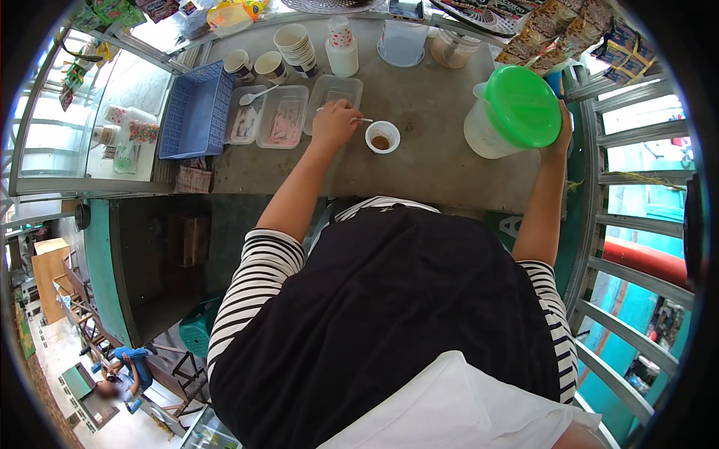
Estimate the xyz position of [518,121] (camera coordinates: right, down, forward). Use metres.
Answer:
(0.265, -0.173, 0.260)

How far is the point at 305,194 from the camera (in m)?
0.392

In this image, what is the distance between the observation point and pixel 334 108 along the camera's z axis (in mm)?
419

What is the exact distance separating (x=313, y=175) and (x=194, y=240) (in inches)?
52.43

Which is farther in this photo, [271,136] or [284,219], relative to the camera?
[271,136]

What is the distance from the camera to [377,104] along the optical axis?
1.675ft

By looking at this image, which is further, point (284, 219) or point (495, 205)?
point (495, 205)

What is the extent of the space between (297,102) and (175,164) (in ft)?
1.410

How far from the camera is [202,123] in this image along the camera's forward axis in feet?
1.880

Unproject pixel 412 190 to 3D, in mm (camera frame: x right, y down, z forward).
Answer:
(150, -98, 536)

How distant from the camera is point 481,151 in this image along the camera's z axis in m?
0.457

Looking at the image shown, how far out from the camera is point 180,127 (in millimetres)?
528

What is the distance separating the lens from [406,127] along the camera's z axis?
51.4 centimetres

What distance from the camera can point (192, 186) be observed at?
0.544m

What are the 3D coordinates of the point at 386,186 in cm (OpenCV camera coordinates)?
(8.7, -10.8, 53.9)

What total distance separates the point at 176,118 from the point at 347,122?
22.00 inches

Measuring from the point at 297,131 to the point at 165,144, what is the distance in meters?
0.421

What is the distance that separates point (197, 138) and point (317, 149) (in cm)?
46.6

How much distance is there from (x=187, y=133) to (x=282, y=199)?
495mm

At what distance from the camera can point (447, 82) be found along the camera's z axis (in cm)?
48.5
